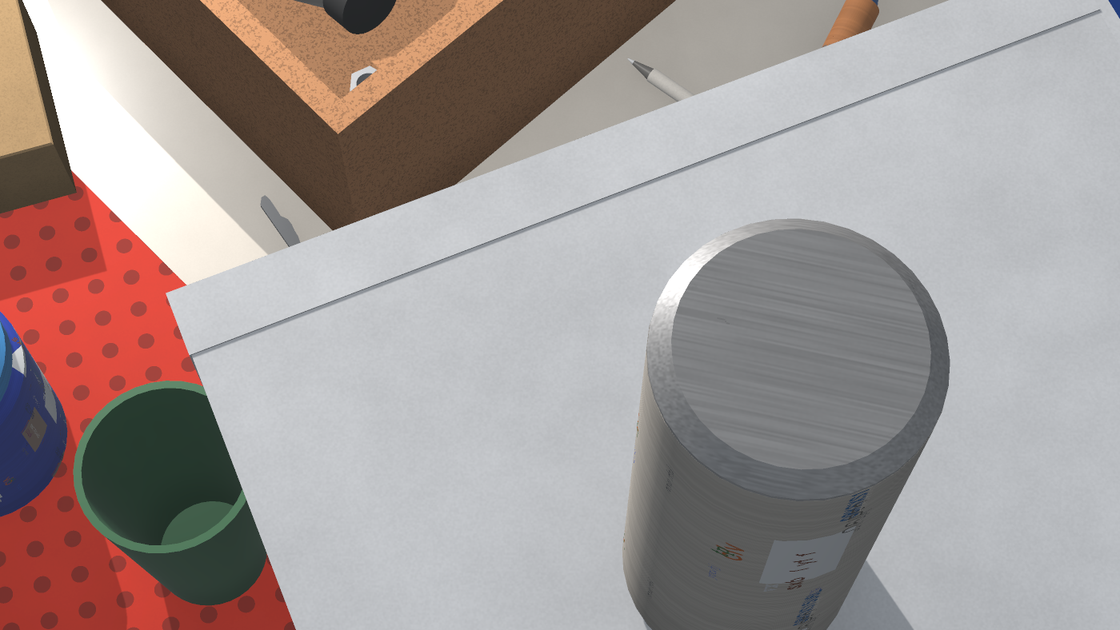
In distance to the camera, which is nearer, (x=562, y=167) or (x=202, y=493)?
(x=562, y=167)

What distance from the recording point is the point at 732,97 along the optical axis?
20.45 inches

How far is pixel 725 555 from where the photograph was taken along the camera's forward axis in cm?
37.9

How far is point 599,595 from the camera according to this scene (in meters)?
0.468

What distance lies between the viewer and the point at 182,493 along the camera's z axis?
83.6cm

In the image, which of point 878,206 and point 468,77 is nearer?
point 878,206

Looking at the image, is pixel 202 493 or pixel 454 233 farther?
pixel 202 493

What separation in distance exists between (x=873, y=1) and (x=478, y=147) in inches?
7.83

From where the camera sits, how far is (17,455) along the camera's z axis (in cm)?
80.8

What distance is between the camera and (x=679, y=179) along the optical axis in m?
0.511

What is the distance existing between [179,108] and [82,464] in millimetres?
239

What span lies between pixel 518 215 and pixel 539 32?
36.8 cm

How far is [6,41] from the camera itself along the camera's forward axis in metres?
0.885

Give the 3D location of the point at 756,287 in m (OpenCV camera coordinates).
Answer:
(0.034, -0.005, 0.352)

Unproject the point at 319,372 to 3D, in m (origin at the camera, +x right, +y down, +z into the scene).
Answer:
(-0.058, 0.014, 0.489)

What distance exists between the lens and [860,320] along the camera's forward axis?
350mm

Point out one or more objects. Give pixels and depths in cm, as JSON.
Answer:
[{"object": "cup", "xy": [170, 492], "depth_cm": 82.8}]

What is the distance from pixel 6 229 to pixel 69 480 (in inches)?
4.92
